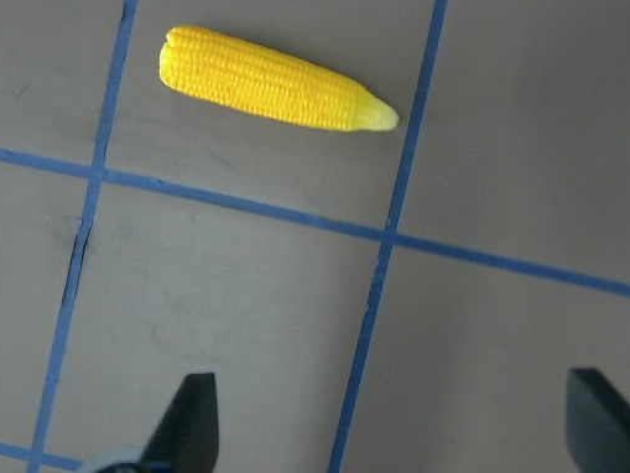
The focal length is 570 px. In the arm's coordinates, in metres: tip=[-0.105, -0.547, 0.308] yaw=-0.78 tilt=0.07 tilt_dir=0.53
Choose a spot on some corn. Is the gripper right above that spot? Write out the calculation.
Corn: pixel (208, 65)
Spot straight below the gripper: (351, 233)
Error right in the image ≈ -0.105 m
Error up in the image ≈ 0.130 m
Image right, in the arm's axes = (cos(yaw), sin(yaw)) = (cos(-0.78), sin(-0.78)) = (0.711, -0.703)
Image up, in the arm's axes = (-sin(yaw), cos(yaw)) = (0.703, 0.711)
Move = error right * image right + error up * image up = -0.105 * (0.711, -0.703) + 0.130 * (0.703, 0.711) = (0.017, 0.166) m
Target = tip + move = (-0.105, -0.547) + (0.017, 0.166) = (-0.088, -0.381) m
Length of the move = sqrt(0.017^2 + 0.166^2) = 0.167 m
Lined up (within 0.02 m)? 0.167 >= 0.02, so no
